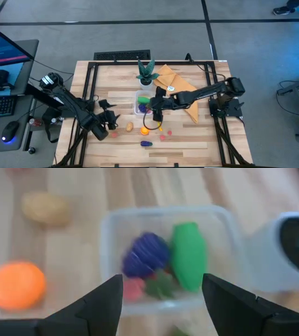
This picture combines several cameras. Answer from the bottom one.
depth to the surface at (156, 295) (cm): 22.6
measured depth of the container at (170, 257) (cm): 22.7
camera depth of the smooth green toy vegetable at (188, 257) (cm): 22.2
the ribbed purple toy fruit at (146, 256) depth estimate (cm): 21.1
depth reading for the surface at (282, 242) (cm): 21.7
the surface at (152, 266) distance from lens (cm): 21.3
